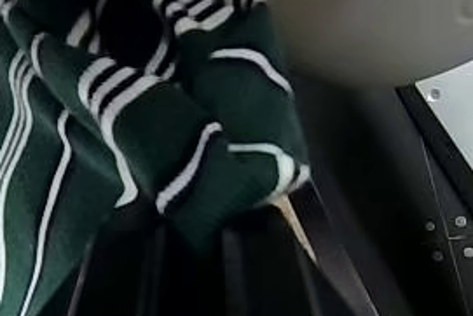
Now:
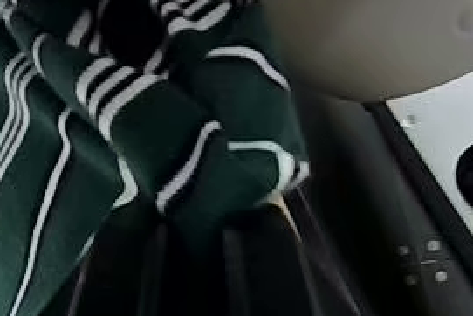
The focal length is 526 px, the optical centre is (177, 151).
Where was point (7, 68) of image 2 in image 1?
[11, 67]
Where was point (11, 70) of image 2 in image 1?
[14, 69]
